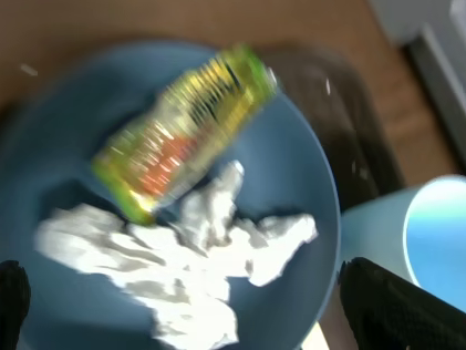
If this photo were flipped left-to-right, would the cup @ column 436, row 232 appear to the right or left of the white tissue @ column 171, row 265?
Left.
In standard image coordinates, is the x value of the cup @ column 436, row 232 less than half the image width?
No.
